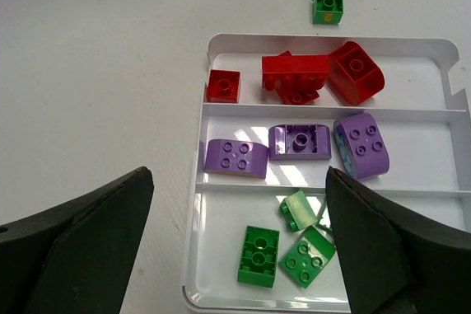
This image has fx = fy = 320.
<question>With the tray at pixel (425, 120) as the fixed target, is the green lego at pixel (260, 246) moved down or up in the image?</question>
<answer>up</answer>
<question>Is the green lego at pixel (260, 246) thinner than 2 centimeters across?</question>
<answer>No.</answer>
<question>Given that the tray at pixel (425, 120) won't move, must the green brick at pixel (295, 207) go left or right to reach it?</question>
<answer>right</answer>
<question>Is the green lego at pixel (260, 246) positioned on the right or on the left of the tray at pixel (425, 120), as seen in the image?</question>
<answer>left</answer>
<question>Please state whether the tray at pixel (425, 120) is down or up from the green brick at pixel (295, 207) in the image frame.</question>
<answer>up</answer>
